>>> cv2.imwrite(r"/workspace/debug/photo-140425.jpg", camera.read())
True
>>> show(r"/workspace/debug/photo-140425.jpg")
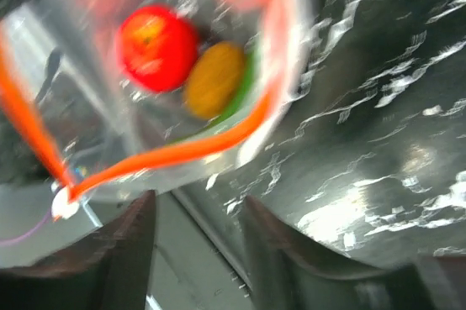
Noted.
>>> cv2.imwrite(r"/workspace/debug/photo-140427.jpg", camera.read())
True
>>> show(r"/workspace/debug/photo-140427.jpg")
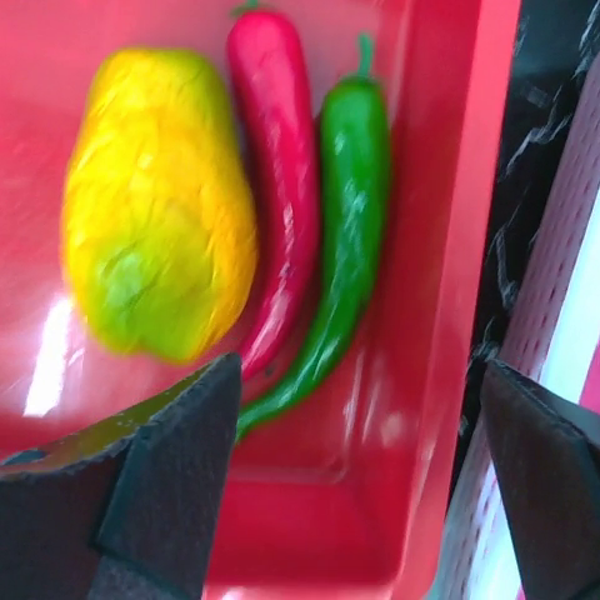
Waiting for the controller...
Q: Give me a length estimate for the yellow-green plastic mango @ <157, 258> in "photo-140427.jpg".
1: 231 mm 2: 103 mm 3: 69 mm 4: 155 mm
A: 2
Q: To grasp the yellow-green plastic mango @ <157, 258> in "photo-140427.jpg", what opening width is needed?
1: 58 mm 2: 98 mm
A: 1
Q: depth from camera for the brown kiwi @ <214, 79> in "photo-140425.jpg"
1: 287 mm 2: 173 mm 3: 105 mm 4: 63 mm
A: 1
